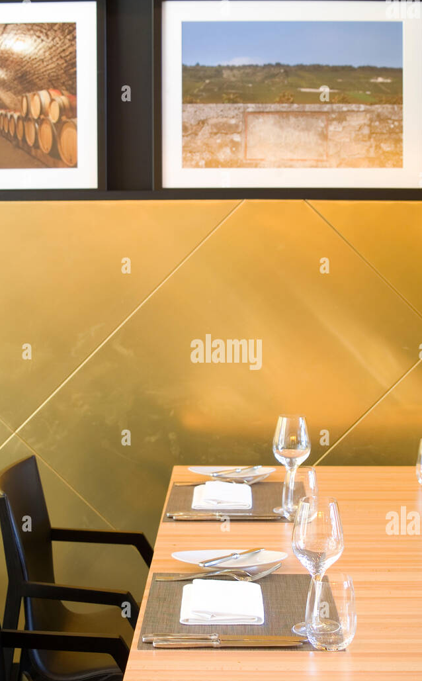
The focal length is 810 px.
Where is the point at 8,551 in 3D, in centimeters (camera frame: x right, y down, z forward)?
(-50, 52, 200)

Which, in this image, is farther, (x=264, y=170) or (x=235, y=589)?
(x=264, y=170)

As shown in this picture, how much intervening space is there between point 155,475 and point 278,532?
1068mm

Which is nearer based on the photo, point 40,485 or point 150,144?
point 40,485

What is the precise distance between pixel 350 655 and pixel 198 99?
85.2 inches

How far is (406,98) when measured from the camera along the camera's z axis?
9.68 feet

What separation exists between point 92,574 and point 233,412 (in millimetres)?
805

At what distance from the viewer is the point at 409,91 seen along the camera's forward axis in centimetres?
295

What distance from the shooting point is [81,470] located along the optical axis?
2.99 meters

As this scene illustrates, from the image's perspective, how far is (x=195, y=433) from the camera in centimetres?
297

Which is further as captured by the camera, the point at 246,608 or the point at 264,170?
the point at 264,170

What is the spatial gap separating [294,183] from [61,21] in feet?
3.31

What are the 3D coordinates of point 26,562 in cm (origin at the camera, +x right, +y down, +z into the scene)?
(-49, 59, 211)

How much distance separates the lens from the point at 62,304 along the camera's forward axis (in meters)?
2.97

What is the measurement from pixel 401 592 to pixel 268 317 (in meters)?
1.49

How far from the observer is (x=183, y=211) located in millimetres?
2943

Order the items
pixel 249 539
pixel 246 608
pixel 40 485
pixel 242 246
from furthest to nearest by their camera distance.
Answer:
pixel 242 246 > pixel 40 485 > pixel 249 539 > pixel 246 608

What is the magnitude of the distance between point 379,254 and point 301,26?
863 millimetres

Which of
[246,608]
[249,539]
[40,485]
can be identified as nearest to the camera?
[246,608]

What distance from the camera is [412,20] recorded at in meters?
2.95

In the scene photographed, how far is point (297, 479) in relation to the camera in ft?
7.36

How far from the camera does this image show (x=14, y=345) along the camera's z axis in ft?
9.76

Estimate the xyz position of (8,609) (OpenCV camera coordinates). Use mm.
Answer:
(-524, 695, 2066)
